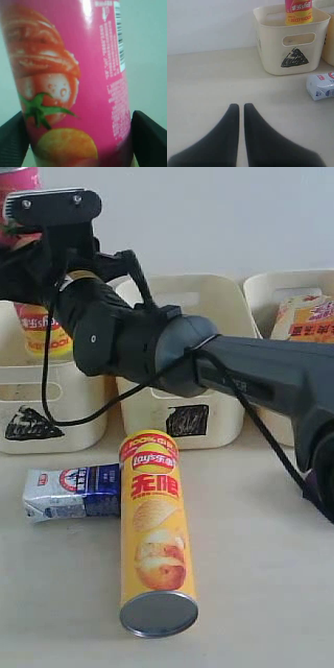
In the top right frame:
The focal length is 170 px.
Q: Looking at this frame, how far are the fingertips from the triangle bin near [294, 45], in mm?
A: Roughly 344 millimeters.
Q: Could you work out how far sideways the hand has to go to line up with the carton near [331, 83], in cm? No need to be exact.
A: About 18 centimeters right.
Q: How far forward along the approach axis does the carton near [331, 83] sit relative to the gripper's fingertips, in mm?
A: Looks like 224 millimeters.
